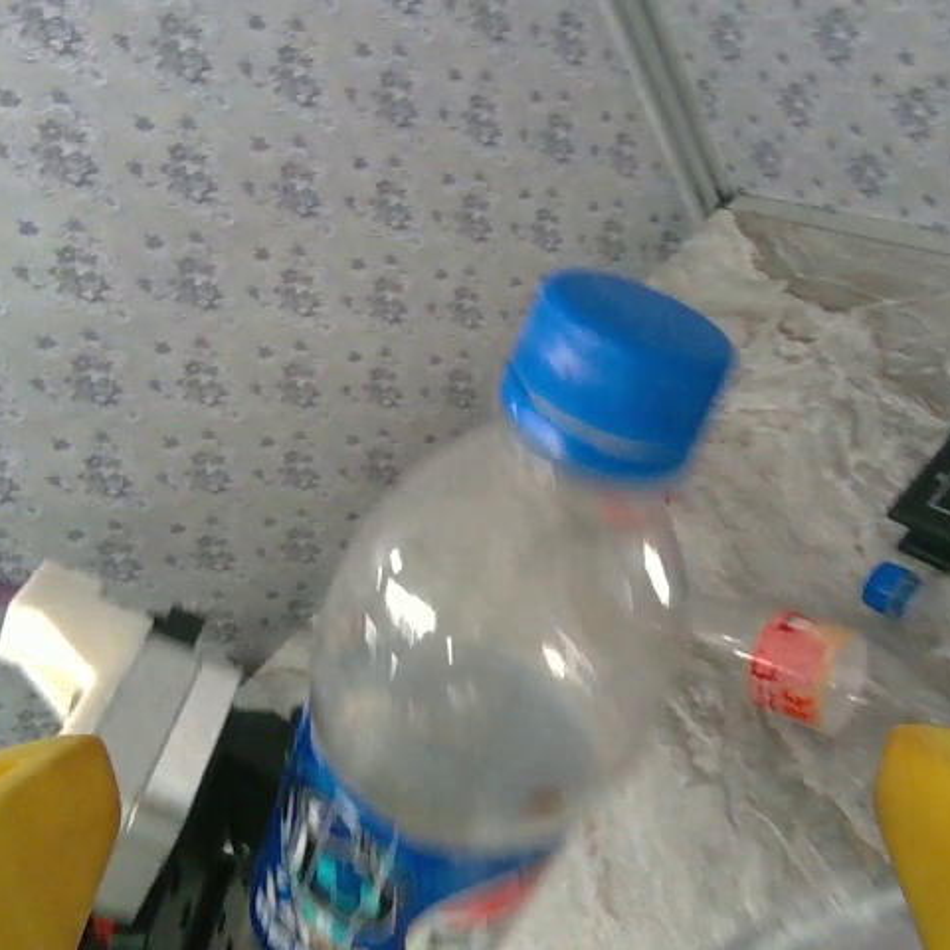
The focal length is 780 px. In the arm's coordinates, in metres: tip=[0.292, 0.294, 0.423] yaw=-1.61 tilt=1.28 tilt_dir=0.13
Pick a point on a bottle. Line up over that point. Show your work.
Bottle: pixel (517, 654)
Going straight down, the gripper lands: below the image
Error right in the image ≈ -0.002 m
Error up in the image ≈ 0.021 m
Image right, in the arm's axes = (cos(yaw), sin(yaw)) = (cos(-1.61), sin(-1.61)) = (-0.039, -0.999)
Image up, in the arm's axes = (-sin(yaw), cos(yaw)) = (0.999, -0.039)
Move = error right × image right + error up × image up = -0.002 × (-0.039, -0.999) + 0.021 × (0.999, -0.039) = (0.021, 0.001) m
Goal = tip + move = (0.292, 0.294) + (0.021, 0.001) = (0.313, 0.295) m
Length of the move = √(0.021² + 0.001²) = 0.021 m
Lined up before the move (within 0.02 m)? 0.021 ≥ 0.02, so no
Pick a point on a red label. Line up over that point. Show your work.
Red label: pixel (820, 669)
Going straight down, the gripper lands: below the image
Error right in the image ≈ 0.016 m
Error up in the image ≈ 0.181 m
Image right, in the arm's axes = (cos(yaw), sin(yaw)) = (cos(-1.61), sin(-1.61)) = (-0.039, -0.999)
Image up, in the arm's axes = (-sin(yaw), cos(yaw)) = (0.999, -0.039)
Move = error right × image right + error up × image up = 0.016 × (-0.039, -0.999) + 0.181 × (0.999, -0.039) = (0.180, -0.023) m
Goal = tip + move = (0.292, 0.294) + (0.180, -0.023) = (0.472, 0.271) m
Length of the move = √(0.180² + (-0.023)²) = 0.181 m
Lined up before the move (within 0.02 m)? 0.181 ≥ 0.02, so no
